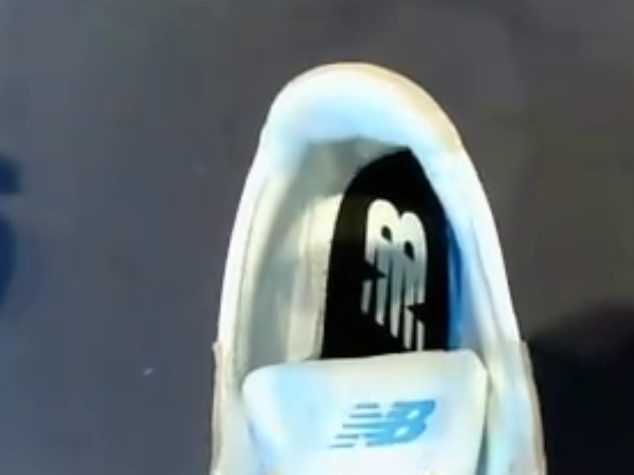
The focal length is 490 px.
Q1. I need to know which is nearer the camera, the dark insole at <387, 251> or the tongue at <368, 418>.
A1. The nearer one is the tongue.

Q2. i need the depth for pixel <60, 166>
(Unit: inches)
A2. Close to 11 inches.

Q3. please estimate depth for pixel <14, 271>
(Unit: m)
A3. Around 0.27 metres.

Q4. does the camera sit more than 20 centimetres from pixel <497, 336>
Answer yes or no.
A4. no

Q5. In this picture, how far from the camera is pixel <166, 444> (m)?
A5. 0.23 metres, roughly.

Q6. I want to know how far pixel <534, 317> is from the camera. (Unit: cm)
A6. Approximately 21 centimetres.

